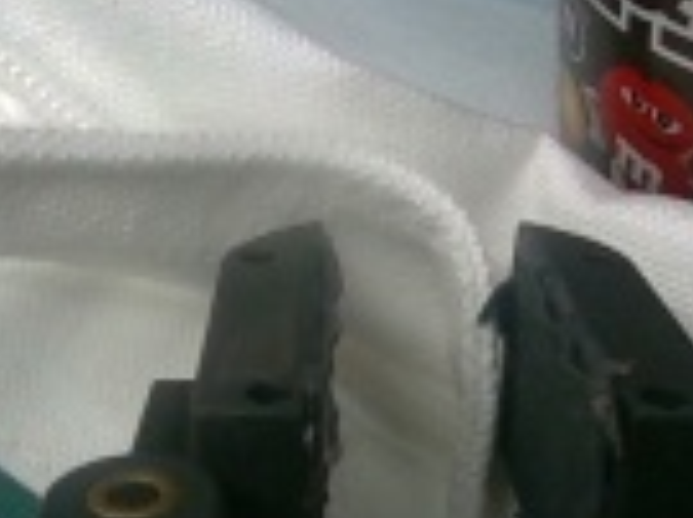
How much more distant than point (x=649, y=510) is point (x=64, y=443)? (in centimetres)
2.2

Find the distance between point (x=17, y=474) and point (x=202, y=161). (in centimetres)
3.1

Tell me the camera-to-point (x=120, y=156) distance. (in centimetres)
8.5

